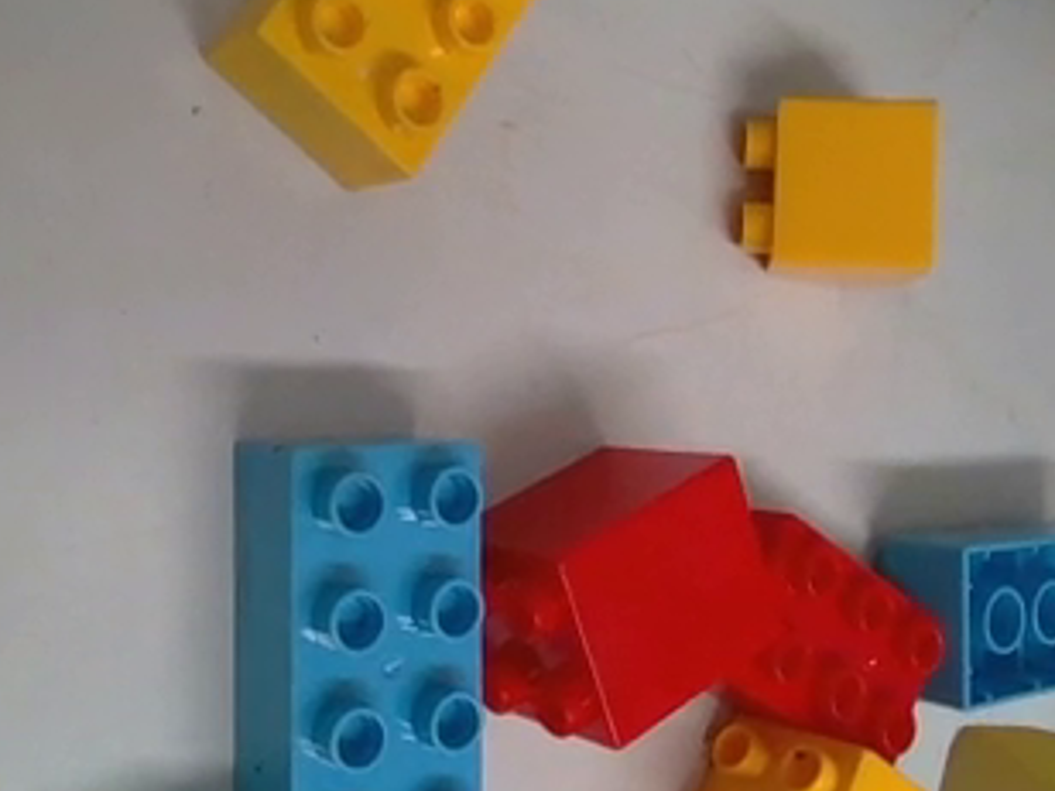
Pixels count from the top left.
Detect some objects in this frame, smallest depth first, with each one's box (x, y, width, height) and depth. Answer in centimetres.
1. red toy brick: [483, 449, 298, 297], 20.0 cm
2. red toy brick: [730, 514, 215, 246], 24.4 cm
3. yellow toy brick: [740, 99, 199, 178], 24.6 cm

